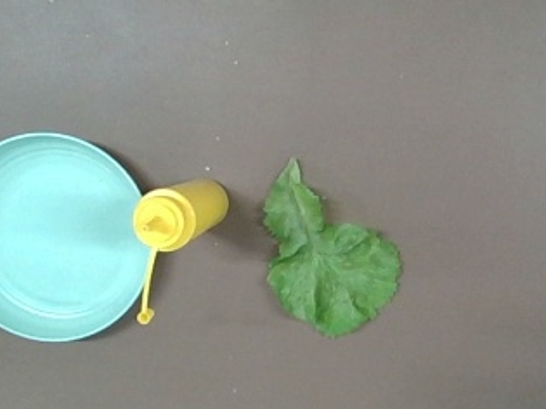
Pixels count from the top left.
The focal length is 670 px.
At what distance from the camera does the point at (233, 181) appear?
=> around 65.1 centimeters
The point at (522, 328) is less than 26 centimeters from camera, true? Yes or no?
=> no
More than 130 centimeters between the camera and the point at (139, 47)? Yes or no?
=> no
What's the depth of the point at (300, 264) in this frame?
=> around 63.8 centimeters
How far does the camera sit from the point at (344, 260)?
=> around 63.5 centimeters
Distance of the point at (236, 158) from the lens?
=> around 64.8 centimeters
If you measured straight from the point at (522, 328) to the point at (344, 260) with a ruler, what would you get?
=> around 18.5 centimeters
